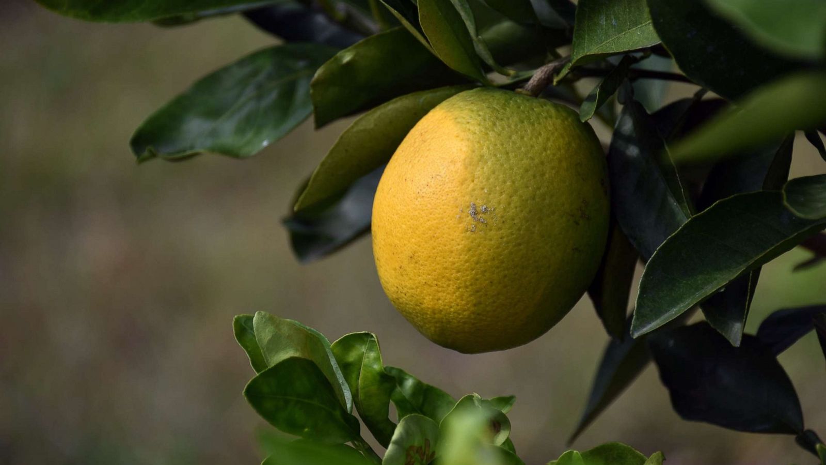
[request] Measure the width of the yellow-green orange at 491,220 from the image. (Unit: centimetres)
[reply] 7.6 centimetres, roughly.
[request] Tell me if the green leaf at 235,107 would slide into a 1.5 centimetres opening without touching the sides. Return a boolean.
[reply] False
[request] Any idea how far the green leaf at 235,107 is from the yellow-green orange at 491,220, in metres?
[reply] They're about 0.148 metres apart.
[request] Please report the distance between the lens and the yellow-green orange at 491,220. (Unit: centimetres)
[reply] About 35.0 centimetres.
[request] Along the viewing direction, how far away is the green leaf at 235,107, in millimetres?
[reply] Roughly 461 millimetres.
